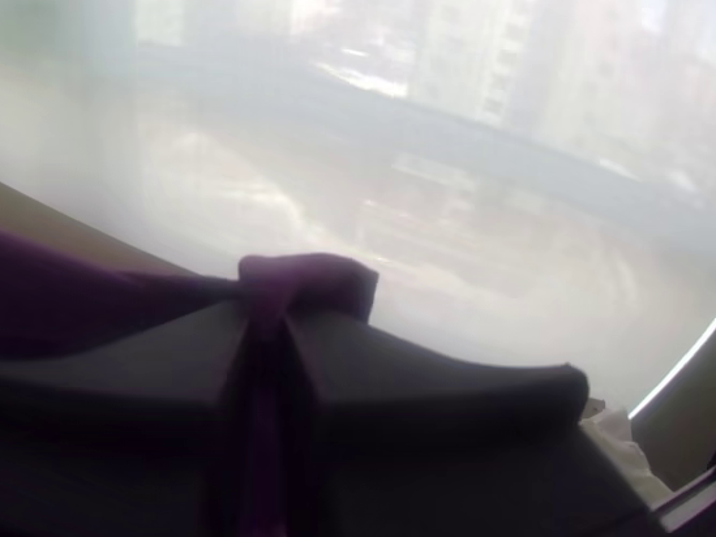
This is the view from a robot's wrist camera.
Which object lies further away from the lens, point [399, 9] or point [325, 157]? Return JSON.
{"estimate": "point [325, 157]"}

Guess how far point [524, 235] is from the lens. Use cm. Return JSON.
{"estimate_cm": 66.1}

How far is point [150, 99] from me, looking through this camera? Use cm. Return JSON.
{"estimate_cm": 66.6}

Using depth, how far is point [325, 157] from point [150, 99]? Use cm. Return JSON.
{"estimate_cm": 32.5}

Camera-to-point [386, 232] range? Use cm. Return JSON.
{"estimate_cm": 71.8}

I'd like the distance from the camera to point [374, 144]. Use cm. Return JSON.
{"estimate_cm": 62.9}

Let me know the depth of point [626, 312]. Use cm. Return JSON.
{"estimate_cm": 69.6}

